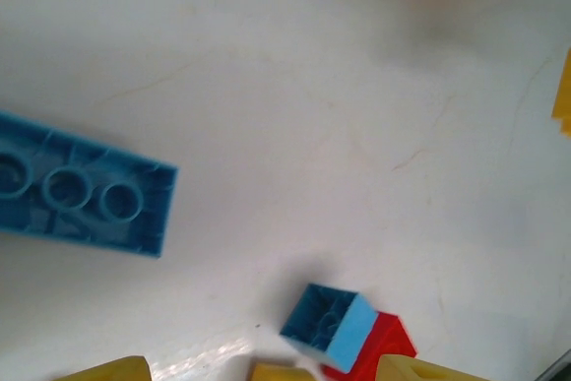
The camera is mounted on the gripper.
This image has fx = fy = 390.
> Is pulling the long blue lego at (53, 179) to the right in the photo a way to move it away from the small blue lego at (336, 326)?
no
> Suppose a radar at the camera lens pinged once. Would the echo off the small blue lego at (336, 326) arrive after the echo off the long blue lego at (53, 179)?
yes
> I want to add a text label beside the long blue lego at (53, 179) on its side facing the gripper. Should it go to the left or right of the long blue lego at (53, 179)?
right
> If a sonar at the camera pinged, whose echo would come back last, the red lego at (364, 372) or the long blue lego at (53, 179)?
the red lego
